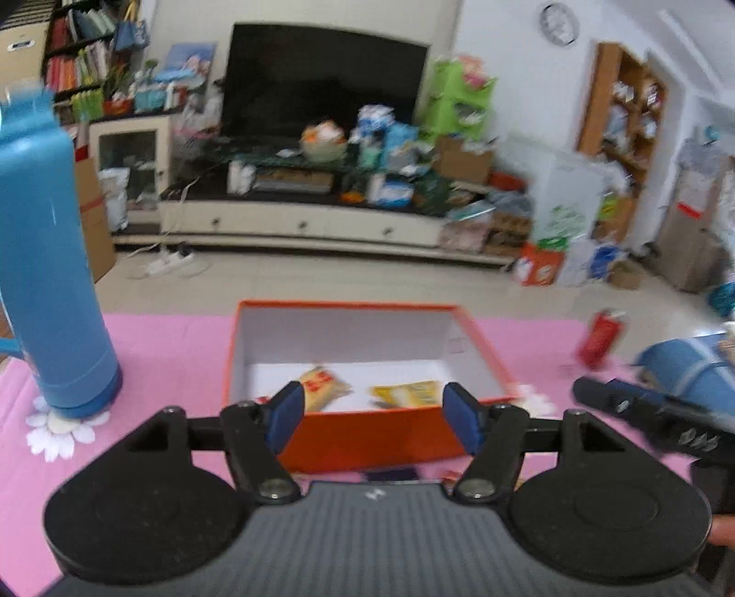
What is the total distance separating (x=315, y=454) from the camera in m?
0.293

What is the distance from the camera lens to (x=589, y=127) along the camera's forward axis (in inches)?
76.79

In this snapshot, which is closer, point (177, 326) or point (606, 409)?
point (606, 409)

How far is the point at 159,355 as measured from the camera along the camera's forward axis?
0.393m

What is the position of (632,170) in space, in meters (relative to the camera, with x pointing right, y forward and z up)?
(2.200, 2.197, 1.181)

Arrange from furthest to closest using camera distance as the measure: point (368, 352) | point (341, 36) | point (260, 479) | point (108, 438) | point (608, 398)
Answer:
point (341, 36) > point (368, 352) > point (108, 438) > point (608, 398) > point (260, 479)

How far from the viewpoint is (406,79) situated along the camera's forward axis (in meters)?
1.443

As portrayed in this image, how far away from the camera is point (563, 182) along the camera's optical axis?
162.6cm

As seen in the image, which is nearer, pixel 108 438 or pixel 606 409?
pixel 606 409

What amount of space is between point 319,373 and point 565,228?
1913mm

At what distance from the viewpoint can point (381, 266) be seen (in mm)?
1636

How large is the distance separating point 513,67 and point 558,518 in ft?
8.127

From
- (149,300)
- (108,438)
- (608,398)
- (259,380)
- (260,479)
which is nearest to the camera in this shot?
(260,479)

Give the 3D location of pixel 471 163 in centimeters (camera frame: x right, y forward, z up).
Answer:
(47.4, 160.6, 73.5)

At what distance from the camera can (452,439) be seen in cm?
33.3

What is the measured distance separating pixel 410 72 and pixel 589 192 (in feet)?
4.057

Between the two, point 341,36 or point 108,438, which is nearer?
point 108,438

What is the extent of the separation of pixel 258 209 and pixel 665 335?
101.35 inches

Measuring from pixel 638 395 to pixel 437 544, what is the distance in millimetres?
259

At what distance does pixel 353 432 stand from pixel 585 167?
2.000 metres

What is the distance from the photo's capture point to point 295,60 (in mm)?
1302

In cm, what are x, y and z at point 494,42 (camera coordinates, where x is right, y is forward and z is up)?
(74.2, 161.7, 169.4)

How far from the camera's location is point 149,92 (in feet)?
3.485
